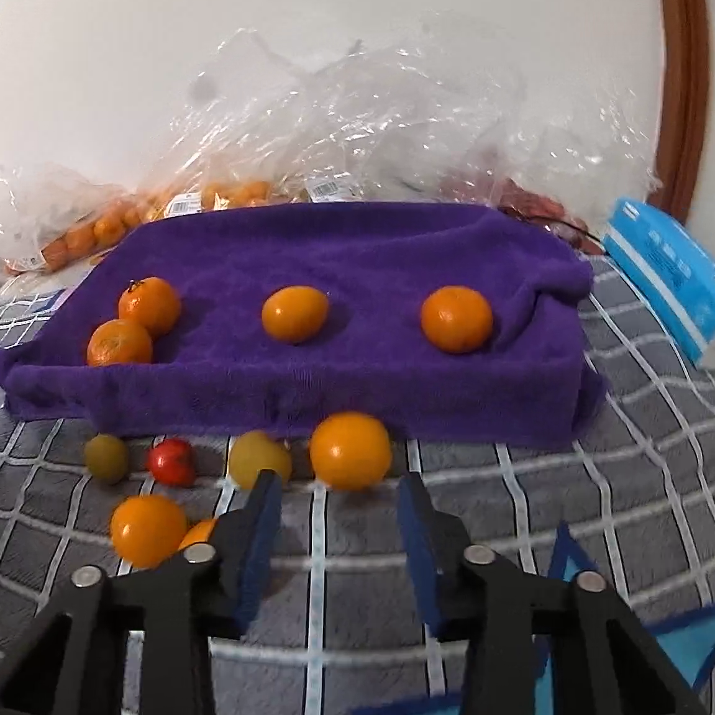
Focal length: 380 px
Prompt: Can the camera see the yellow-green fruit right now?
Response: yep

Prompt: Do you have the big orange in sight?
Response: yep

